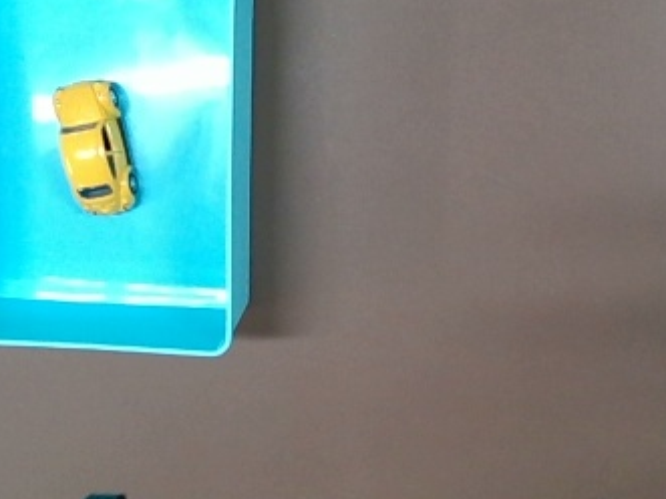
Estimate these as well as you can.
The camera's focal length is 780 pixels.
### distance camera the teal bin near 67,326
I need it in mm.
614 mm

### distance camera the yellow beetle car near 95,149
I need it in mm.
616 mm

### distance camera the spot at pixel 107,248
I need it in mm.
666 mm

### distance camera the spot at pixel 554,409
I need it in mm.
644 mm

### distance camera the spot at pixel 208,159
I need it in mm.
646 mm

